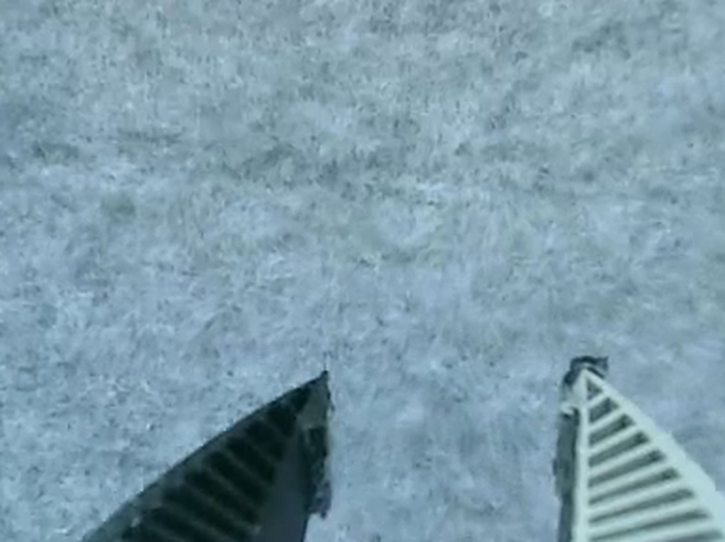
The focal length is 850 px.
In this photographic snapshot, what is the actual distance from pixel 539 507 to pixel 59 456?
0.318 ft

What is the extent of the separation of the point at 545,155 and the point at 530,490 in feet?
0.218

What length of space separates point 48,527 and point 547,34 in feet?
0.472

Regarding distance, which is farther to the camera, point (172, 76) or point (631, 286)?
point (172, 76)

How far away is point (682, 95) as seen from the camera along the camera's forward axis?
17.2cm

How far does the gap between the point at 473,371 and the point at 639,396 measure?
0.031 meters

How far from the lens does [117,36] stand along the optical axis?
0.623 ft

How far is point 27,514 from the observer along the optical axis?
173mm

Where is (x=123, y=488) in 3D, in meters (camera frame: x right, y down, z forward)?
(-0.048, 0.044, 0.172)

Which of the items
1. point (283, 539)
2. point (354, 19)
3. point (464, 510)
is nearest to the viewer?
point (283, 539)

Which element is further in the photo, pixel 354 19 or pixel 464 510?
pixel 354 19

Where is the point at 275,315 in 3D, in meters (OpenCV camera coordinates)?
(-0.018, 0.009, 0.174)

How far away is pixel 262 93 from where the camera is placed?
0.183 meters

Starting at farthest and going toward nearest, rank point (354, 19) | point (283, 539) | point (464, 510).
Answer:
point (354, 19) > point (464, 510) > point (283, 539)

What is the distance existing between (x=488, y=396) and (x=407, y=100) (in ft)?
0.208

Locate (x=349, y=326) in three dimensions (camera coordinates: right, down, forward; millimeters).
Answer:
(-3, 11, 171)

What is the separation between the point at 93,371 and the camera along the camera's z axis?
0.176 metres

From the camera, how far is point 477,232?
172 mm

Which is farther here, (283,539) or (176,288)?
(176,288)

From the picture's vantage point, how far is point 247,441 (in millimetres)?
117

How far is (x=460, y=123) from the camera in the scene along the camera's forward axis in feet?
0.579

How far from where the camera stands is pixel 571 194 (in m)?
0.171

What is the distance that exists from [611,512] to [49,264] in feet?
0.427
